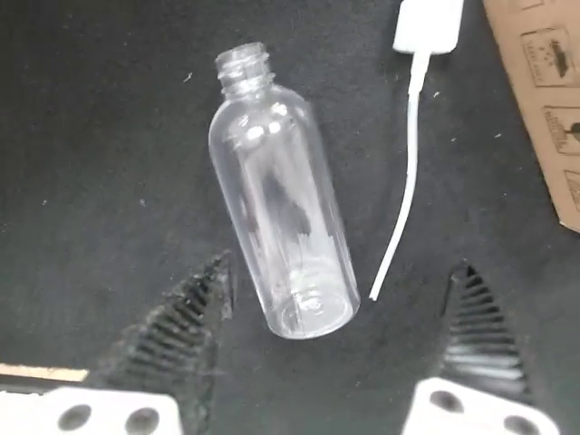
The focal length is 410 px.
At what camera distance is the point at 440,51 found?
16.9 centimetres

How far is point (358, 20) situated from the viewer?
17.6 cm

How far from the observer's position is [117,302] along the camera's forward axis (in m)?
0.193

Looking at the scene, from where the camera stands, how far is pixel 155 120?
0.174m

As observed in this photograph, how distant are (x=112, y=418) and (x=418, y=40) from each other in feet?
0.540

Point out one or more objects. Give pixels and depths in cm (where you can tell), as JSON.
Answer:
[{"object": "uncapped clear bottle", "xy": [276, 200]}, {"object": "cardboard box", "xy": [544, 91], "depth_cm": 17.1}]

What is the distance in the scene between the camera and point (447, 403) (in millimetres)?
75

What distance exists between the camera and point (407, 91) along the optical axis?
0.610 ft

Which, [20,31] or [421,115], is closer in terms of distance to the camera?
[20,31]

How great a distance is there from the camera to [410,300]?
212 mm

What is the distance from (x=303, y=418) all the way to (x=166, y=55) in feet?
0.629

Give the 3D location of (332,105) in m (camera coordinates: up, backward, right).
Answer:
(0.048, -0.183, 0.021)

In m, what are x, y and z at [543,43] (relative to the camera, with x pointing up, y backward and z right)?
(0.064, -0.157, 0.098)

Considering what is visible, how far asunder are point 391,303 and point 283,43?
135 millimetres

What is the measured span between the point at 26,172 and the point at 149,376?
0.420 feet

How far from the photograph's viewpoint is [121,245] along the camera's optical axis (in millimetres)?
186
